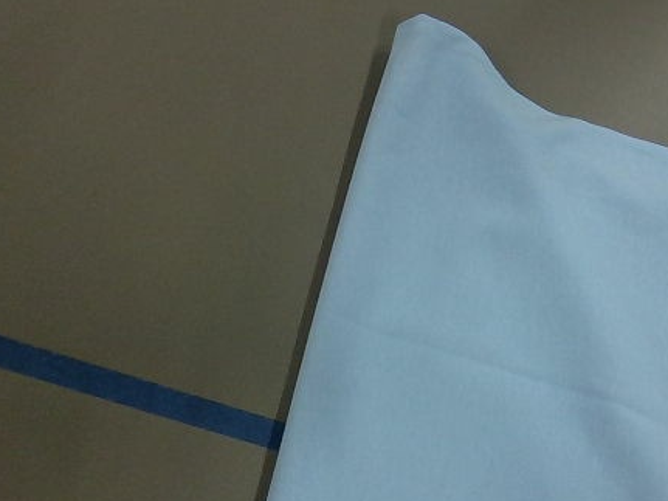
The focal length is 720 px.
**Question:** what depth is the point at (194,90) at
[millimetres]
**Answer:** It's about 295 millimetres away.

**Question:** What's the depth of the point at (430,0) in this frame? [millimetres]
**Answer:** Maybe 341 millimetres.

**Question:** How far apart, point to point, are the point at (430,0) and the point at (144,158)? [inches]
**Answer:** Just about 6.2 inches.

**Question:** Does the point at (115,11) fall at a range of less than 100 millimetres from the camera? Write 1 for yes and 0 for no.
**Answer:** 0

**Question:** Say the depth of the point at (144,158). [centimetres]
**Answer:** Roughly 27.9 centimetres.

